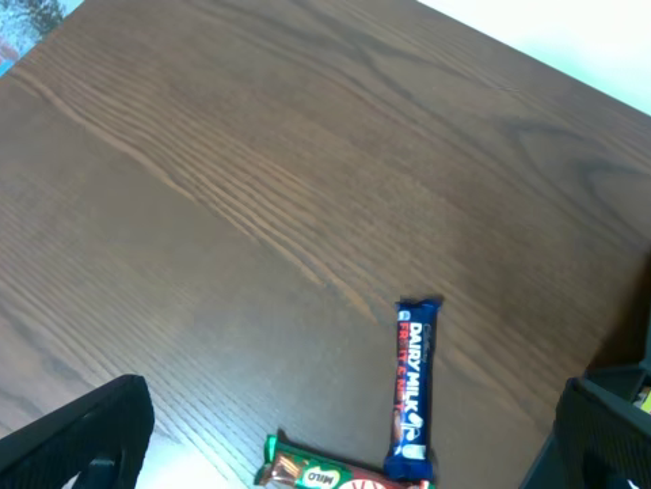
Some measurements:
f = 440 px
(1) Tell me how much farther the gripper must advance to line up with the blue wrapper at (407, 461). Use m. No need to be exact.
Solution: Close to 0.17 m.
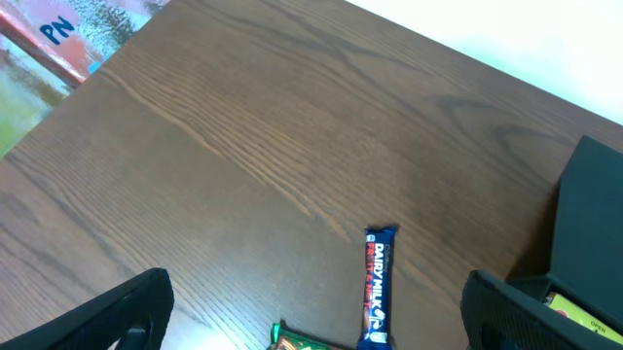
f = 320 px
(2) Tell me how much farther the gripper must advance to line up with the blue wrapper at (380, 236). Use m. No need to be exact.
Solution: Close to 0.24 m.
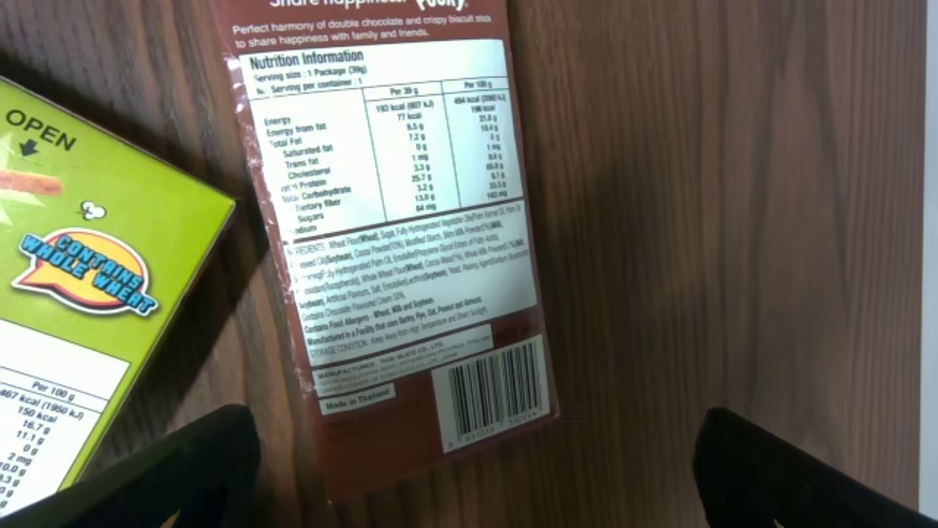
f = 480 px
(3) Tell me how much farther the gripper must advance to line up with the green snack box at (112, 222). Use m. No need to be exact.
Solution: Close to 0.03 m.
